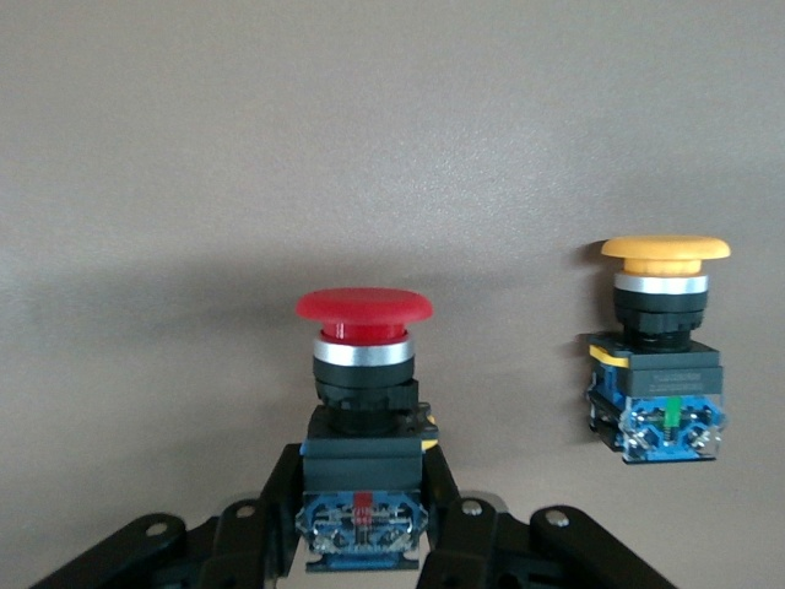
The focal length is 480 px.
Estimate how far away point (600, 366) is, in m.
0.17
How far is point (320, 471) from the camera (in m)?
0.13
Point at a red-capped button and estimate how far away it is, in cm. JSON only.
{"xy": [356, 315], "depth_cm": 13.7}
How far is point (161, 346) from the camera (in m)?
0.18
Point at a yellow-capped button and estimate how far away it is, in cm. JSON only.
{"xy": [650, 254], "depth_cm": 15.4}
